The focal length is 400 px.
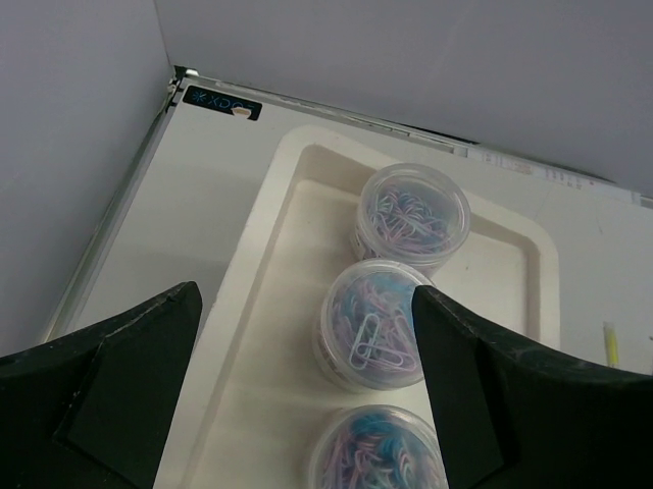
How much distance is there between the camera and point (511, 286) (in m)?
0.258

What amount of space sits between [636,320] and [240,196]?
1.846 feet

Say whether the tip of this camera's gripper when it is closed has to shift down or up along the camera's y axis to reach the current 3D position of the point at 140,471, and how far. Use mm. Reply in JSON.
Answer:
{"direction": "down", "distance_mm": 42}

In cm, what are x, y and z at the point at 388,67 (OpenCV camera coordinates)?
(9.5, -24.9, 54.9)

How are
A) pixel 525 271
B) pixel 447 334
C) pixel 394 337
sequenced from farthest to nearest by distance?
pixel 525 271 → pixel 394 337 → pixel 447 334

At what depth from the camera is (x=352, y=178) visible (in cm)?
25.3

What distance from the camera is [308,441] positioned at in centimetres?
20.3

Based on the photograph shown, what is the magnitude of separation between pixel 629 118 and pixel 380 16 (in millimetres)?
372

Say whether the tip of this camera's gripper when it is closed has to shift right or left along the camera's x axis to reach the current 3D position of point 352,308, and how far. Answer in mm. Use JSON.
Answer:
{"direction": "right", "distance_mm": 21}

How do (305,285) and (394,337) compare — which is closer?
(394,337)

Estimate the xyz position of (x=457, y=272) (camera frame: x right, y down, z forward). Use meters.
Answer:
(0.089, 0.016, 0.256)

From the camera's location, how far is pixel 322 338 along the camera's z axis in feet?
0.592

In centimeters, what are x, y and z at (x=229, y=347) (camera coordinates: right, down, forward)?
(-4.2, 4.6, 18.5)

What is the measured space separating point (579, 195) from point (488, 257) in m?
0.467

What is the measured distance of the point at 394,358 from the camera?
0.570 ft

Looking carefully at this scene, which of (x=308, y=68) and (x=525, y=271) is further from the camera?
(x=308, y=68)

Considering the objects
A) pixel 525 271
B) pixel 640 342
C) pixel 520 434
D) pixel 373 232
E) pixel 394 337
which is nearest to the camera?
pixel 520 434

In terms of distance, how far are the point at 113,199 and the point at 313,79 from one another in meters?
0.329

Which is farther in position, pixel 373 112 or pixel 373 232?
pixel 373 112

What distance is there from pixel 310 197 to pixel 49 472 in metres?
0.206

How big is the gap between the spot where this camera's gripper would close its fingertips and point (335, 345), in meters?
0.037

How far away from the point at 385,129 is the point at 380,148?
5.0 cm

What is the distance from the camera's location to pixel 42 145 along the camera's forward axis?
15.08 inches

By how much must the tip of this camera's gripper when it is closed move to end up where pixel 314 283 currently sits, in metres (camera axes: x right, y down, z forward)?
(0.003, 0.004, 0.087)

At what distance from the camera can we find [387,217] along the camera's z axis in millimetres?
212

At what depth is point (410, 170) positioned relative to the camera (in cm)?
22.1

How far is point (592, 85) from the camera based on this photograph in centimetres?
51.1
